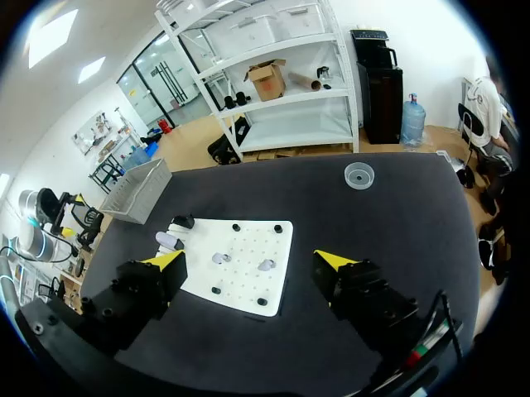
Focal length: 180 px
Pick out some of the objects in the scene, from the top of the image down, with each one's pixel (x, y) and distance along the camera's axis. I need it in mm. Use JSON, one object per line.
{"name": "cardboard box", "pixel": [267, 78], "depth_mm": 1025}
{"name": "white metal shelf", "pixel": [294, 94], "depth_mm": 1093}
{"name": "white metal shelf", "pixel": [305, 129], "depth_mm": 1515}
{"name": "cardboard box", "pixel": [291, 151], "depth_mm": 1553}
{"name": "cardboard box", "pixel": [267, 155], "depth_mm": 1649}
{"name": "cardboard box", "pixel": [252, 156], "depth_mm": 1724}
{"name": "clear round container", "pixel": [358, 175], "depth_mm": 297}
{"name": "white plastic basket", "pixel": [136, 217], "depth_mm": 438}
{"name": "white pegboard", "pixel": [240, 265], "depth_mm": 269}

